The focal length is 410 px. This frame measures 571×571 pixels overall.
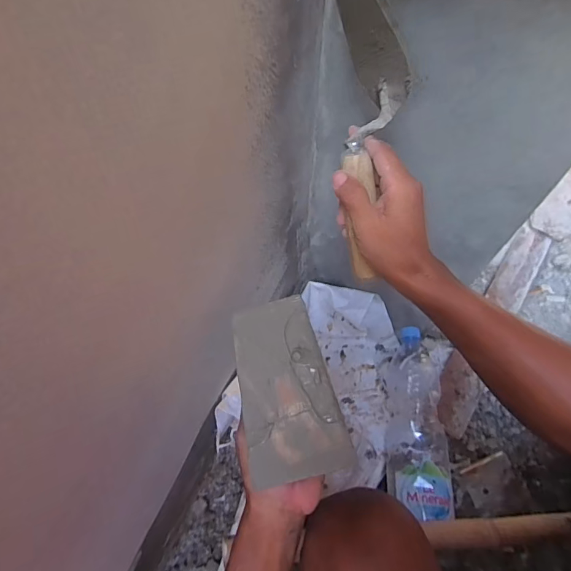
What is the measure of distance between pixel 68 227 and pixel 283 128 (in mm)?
274

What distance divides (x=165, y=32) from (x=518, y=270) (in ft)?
3.082

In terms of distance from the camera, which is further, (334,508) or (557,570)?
(557,570)

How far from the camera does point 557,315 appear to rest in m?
0.881

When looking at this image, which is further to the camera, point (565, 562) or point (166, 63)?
point (565, 562)

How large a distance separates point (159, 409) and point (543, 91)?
44.1 cm

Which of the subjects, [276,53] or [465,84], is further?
[465,84]

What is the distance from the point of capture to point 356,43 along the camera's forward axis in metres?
0.350

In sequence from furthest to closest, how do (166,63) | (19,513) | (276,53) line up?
(276,53) > (19,513) > (166,63)

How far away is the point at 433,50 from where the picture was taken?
0.377 m

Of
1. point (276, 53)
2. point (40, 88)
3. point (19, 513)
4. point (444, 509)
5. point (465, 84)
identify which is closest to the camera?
point (40, 88)

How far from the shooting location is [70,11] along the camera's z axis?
0.491 feet

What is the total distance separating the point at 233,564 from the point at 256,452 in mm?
99

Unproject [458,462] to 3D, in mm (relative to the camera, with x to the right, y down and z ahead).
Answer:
(274, 280, 688)

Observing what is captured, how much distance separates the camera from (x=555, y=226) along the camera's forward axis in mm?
1038

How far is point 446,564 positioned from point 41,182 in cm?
73.3

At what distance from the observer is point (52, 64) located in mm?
152

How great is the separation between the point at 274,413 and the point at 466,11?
371 mm

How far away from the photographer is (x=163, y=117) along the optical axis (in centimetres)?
22.4

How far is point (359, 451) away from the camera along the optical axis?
673 mm

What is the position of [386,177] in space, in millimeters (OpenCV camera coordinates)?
(84, -92, 350)

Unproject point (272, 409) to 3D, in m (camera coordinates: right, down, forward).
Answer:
(-0.012, 0.107, 0.362)

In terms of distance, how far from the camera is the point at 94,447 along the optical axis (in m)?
0.294
